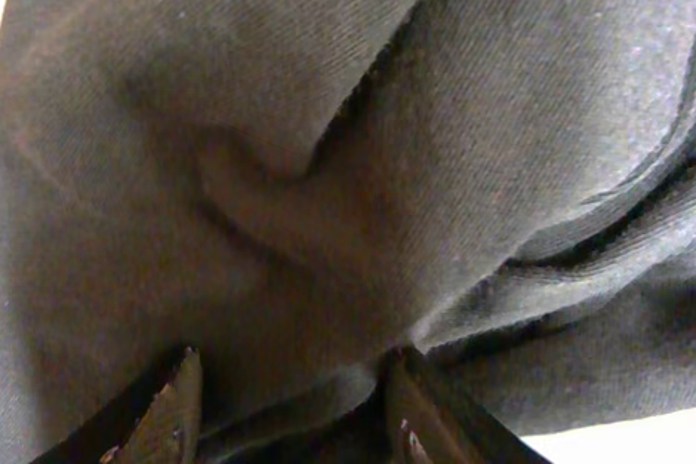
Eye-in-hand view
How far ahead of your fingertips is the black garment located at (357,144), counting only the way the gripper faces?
0.009 m
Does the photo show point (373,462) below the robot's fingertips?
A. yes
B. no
A. yes
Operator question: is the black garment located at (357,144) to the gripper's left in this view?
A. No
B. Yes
A. No
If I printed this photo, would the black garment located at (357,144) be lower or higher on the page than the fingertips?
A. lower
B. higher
B. higher
